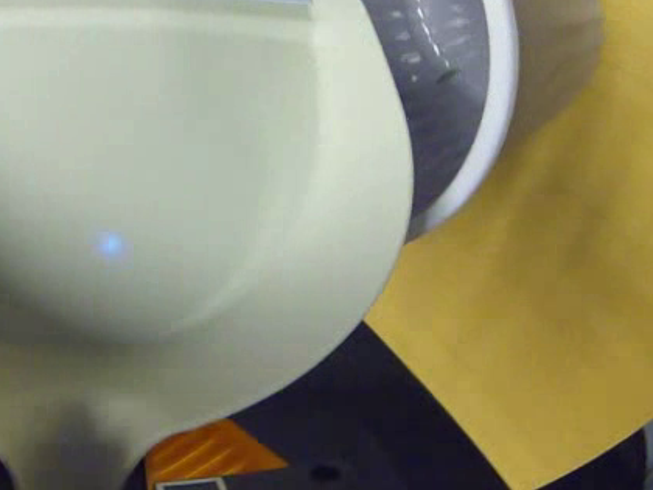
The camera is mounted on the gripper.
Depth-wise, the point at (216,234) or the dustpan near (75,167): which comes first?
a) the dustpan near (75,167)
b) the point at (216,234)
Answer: a)
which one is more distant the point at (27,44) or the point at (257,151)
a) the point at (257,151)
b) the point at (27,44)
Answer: a)
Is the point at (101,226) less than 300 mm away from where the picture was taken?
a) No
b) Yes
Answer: b)
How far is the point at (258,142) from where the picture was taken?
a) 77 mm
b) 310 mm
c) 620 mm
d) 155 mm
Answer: d)
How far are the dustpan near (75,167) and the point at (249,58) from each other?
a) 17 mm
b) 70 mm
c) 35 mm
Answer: b)
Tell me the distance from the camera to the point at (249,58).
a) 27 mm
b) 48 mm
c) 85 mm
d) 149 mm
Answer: d)
